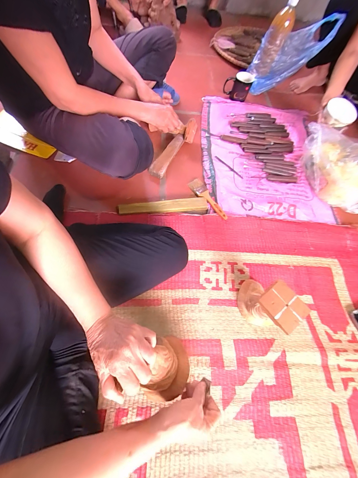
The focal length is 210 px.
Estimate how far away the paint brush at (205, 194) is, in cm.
69.5
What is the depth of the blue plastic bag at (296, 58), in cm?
87.5
